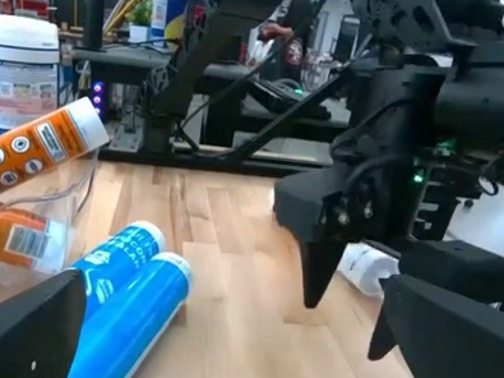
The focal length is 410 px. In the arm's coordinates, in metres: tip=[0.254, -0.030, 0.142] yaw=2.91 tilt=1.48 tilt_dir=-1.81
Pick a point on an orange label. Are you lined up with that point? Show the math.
Orange label: at (0, 234)
Where the gripper would land if it went straight down: below the image
Gap right in the image ≈ -0.157 m
Gap up in the image ≈ 0.191 m
Image right, in the arm's axes = (cos(yaw), sin(yaw)) = (cos(2.91), sin(2.91)) = (-0.973, 0.230)
Image up, in the arm's axes = (-sin(yaw), cos(yaw)) = (-0.230, -0.973)
Move = gap right × image right + gap up × image up = -0.157 × (-0.973, 0.230) + 0.191 × (-0.230, -0.973) = (0.109, -0.222) m
Goal = tip + move = (0.254, -0.030) + (0.109, -0.222) = (0.363, -0.252) m
Distance to move = √(0.109² + (-0.222)²) = 0.247 m
Lined up (within 0.02 m)? 0.247 ≥ 0.02, so no
